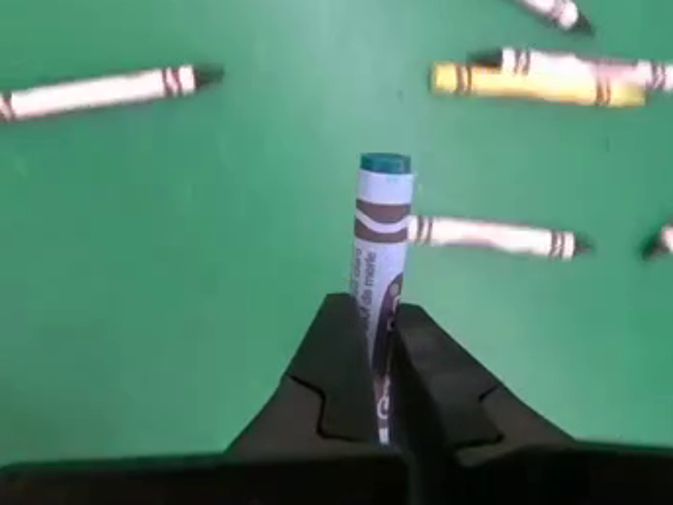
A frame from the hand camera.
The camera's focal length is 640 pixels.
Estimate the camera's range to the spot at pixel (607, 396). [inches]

11.0 inches.

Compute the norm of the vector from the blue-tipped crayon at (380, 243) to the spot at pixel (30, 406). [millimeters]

208 millimeters.

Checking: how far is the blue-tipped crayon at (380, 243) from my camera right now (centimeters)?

10.0 centimeters.

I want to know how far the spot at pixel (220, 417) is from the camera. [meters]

0.260 meters.

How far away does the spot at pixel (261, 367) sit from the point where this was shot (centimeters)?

26.1 centimeters.

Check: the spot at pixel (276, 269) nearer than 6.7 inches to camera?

Nope.

